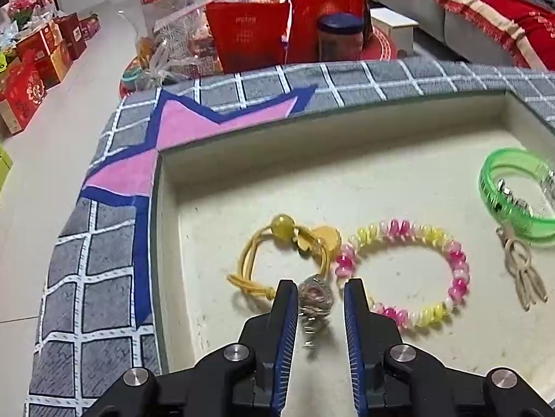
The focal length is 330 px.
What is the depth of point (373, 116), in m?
0.226
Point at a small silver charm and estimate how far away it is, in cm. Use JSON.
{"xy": [313, 293], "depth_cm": 16.0}
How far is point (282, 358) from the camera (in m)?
0.080
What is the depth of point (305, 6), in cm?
54.7
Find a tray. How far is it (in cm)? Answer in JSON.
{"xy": [409, 158], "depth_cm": 23.1}
